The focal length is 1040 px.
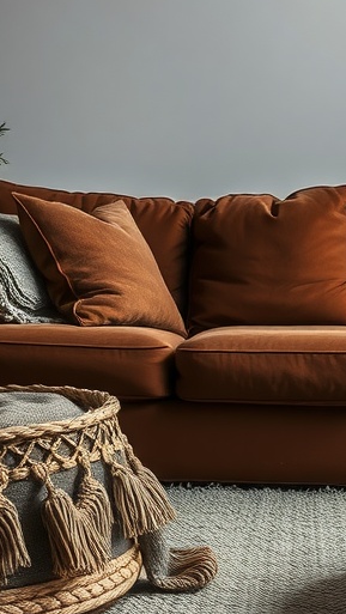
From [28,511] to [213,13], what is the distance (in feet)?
8.20

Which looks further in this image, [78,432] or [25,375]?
[25,375]

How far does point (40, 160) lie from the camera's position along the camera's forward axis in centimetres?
388

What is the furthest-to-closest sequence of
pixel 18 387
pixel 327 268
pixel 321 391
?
1. pixel 327 268
2. pixel 321 391
3. pixel 18 387

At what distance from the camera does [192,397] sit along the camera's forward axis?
2712 mm

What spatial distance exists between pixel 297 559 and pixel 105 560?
49cm

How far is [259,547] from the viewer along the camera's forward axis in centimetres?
224

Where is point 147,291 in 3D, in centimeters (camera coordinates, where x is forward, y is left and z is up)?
(307, 7, 5)

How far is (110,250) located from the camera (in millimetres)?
3041

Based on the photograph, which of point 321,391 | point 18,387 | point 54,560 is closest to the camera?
point 54,560

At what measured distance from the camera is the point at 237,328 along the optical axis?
9.86ft

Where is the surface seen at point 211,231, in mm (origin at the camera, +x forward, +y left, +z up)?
(3399, -125, 246)

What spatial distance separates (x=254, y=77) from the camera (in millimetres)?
3772

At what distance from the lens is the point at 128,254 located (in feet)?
10.2

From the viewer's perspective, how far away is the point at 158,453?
2771 millimetres

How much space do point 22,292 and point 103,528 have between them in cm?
125

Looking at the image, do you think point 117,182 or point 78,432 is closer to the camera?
point 78,432

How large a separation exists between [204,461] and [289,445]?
0.74 feet

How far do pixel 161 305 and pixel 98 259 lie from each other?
24cm

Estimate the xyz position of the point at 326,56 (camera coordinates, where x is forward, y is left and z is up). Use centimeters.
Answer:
(374, -56, 91)

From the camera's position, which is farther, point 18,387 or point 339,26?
point 339,26

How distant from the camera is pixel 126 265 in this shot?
3.06 m

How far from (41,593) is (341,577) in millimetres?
601
